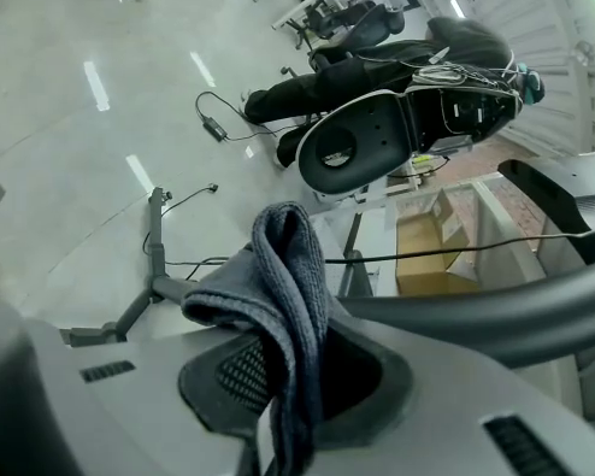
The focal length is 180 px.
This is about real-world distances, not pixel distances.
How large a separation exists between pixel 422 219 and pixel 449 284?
0.943 ft

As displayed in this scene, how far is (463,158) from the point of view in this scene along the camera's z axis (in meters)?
1.870

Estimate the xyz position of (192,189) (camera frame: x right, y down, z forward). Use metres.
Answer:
(-0.440, -0.196, 0.680)

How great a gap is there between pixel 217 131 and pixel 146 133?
34.2cm

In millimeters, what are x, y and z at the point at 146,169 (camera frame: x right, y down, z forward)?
(-565, -246, 535)

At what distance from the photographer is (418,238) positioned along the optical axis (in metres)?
0.580

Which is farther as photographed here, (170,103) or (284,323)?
(170,103)

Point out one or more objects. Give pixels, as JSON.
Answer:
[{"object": "curved black bar", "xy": [490, 301]}, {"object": "cloth", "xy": [280, 271]}]

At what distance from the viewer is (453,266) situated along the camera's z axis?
426mm

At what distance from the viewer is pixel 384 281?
53.7 cm

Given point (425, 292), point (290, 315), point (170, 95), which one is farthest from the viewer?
point (170, 95)

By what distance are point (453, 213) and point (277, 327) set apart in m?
0.634

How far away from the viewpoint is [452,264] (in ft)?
1.408

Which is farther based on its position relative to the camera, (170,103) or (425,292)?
(170,103)

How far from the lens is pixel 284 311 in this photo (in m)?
0.083

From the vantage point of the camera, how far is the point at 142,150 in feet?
1.724

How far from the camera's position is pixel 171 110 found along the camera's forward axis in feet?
2.041

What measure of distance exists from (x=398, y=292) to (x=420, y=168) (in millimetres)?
2068
